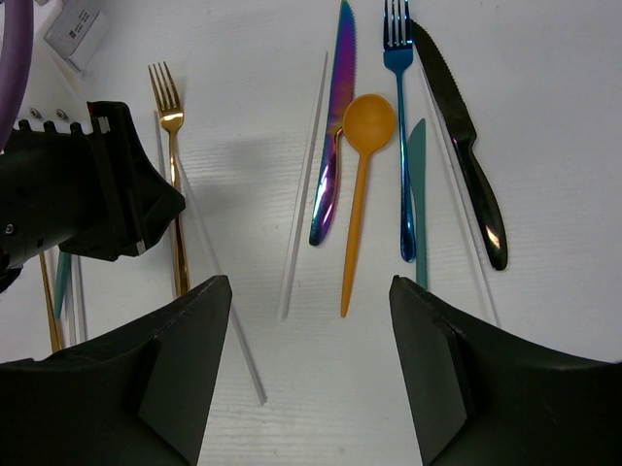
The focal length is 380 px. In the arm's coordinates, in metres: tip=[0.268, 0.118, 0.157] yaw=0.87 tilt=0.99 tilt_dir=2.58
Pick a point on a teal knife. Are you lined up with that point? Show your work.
Teal knife: at (418, 136)
Spot straight below the gripper: (352, 281)
Error right in the image ≈ 0.054 m
Error up in the image ≈ 0.112 m
Image right, in the arm's axes = (cos(yaw), sin(yaw)) = (cos(0.87), sin(0.87)) = (0.645, 0.764)
Image up, in the arm's axes = (-sin(yaw), cos(yaw)) = (-0.764, 0.645)
Move = error right × image right + error up × image up = 0.054 × (0.645, 0.764) + 0.112 × (-0.764, 0.645) = (-0.051, 0.113) m
Goal = tip + move = (0.268, 0.118) + (-0.051, 0.113) = (0.217, 0.231) m
Distance to move = √((-0.051)² + 0.113²) = 0.124 m
Lined up (within 0.02 m)? 0.124 ≥ 0.02, so no
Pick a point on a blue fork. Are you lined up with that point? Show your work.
Blue fork: at (398, 34)
Spot straight below the gripper: (352, 281)
Error right in the image ≈ 0.042 m
Error up in the image ≈ 0.199 m
Image right, in the arm's axes = (cos(yaw), sin(yaw)) = (cos(0.87), sin(0.87)) = (0.645, 0.764)
Image up, in the arm's axes = (-sin(yaw), cos(yaw)) = (-0.764, 0.645)
Move = error right × image right + error up × image up = 0.042 × (0.645, 0.764) + 0.199 × (-0.764, 0.645) = (-0.125, 0.160) m
Goal = tip + move = (0.268, 0.118) + (-0.125, 0.160) = (0.143, 0.278) m
Distance to move = √((-0.125)² + 0.160²) = 0.203 m
Lined up (within 0.02 m)? 0.203 ≥ 0.02, so no
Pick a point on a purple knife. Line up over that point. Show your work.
Purple knife: at (344, 65)
Spot straight below the gripper: (352, 281)
Error right in the image ≈ -0.002 m
Error up in the image ≈ 0.180 m
Image right, in the arm's axes = (cos(yaw), sin(yaw)) = (cos(0.87), sin(0.87)) = (0.645, 0.764)
Image up, in the arm's axes = (-sin(yaw), cos(yaw)) = (-0.764, 0.645)
Move = error right × image right + error up × image up = -0.002 × (0.645, 0.764) + 0.180 × (-0.764, 0.645) = (-0.139, 0.115) m
Goal = tip + move = (0.268, 0.118) + (-0.139, 0.115) = (0.129, 0.233) m
Distance to move = √((-0.139)² + 0.115²) = 0.180 m
Lined up before the move (within 0.02 m)? 0.180 ≥ 0.02, so no
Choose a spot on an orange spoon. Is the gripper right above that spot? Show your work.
Orange spoon: at (370, 116)
Spot straight below the gripper: (352, 281)
Error right in the image ≈ 0.018 m
Error up in the image ≈ 0.128 m
Image right, in the arm's axes = (cos(yaw), sin(yaw)) = (cos(0.87), sin(0.87)) = (0.645, 0.764)
Image up, in the arm's axes = (-sin(yaw), cos(yaw)) = (-0.764, 0.645)
Move = error right × image right + error up × image up = 0.018 × (0.645, 0.764) + 0.128 × (-0.764, 0.645) = (-0.086, 0.096) m
Goal = tip + move = (0.268, 0.118) + (-0.086, 0.096) = (0.182, 0.214) m
Distance to move = √((-0.086)² + 0.096²) = 0.129 m
Lined up (within 0.02 m)? 0.129 ≥ 0.02, so no
